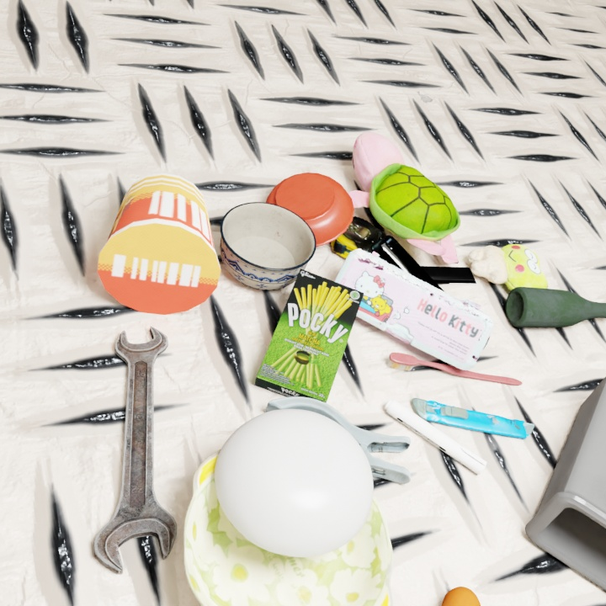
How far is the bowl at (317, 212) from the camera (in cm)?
101.4
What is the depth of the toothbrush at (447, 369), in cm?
95.8
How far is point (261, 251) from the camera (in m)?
0.914
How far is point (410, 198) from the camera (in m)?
1.045
